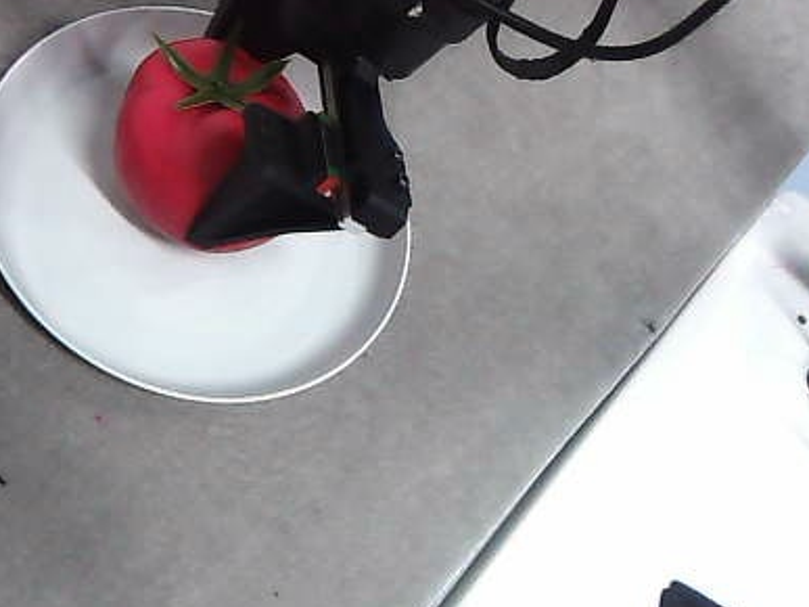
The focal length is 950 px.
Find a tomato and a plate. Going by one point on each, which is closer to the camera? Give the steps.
Tomato: at (180, 120), depth ≈ 35.1 cm
Plate: at (264, 321), depth ≈ 40.6 cm
Comparison: 35.1 < 40.6
Closer: tomato
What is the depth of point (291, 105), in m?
0.373
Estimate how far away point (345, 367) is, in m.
0.399
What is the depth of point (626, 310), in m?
0.481
